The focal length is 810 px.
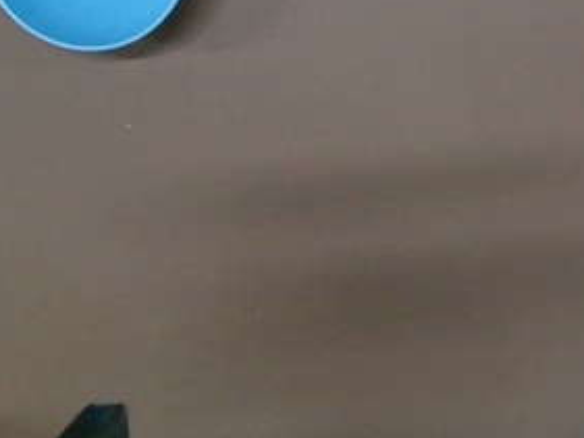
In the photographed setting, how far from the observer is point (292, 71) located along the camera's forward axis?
0.564 metres

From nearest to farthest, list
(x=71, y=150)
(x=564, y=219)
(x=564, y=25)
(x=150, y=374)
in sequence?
(x=564, y=25)
(x=564, y=219)
(x=71, y=150)
(x=150, y=374)

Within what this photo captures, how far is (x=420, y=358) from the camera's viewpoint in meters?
0.607

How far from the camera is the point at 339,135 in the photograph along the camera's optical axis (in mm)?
571

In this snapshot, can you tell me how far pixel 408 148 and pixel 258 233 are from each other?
125 mm

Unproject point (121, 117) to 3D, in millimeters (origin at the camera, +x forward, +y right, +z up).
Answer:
(593, -119, 74)

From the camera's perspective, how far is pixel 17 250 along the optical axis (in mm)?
633

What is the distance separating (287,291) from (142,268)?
10.8 cm

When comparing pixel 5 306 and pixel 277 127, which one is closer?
pixel 277 127

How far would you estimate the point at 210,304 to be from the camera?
621 millimetres

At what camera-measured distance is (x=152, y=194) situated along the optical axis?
0.605m

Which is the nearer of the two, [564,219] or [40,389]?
[564,219]

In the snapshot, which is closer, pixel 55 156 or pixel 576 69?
pixel 576 69

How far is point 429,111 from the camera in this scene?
55.6cm

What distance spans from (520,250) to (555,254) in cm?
2.6

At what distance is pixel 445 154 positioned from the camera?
0.562m

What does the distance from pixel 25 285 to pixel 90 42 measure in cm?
20.1

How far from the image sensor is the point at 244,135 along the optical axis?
58.2 centimetres

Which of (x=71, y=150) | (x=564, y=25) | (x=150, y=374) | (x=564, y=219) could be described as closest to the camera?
(x=564, y=25)

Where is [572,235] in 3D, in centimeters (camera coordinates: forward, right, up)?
(56.4, 20.2, -1.3)

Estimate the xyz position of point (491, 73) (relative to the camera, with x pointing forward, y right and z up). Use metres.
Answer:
(0.542, 0.138, 0.101)

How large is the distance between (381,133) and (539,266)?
15.0cm

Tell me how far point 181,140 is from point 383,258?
0.167m
